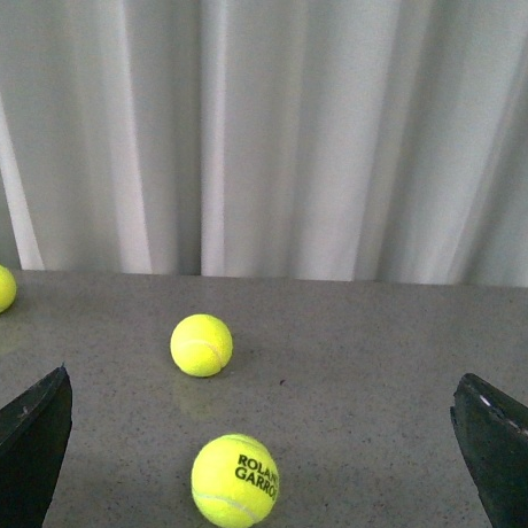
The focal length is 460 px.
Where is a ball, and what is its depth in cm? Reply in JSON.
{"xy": [235, 482], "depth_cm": 32.9}
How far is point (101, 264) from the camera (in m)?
0.733
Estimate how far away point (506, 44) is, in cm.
51.6
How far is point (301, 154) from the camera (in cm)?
62.4
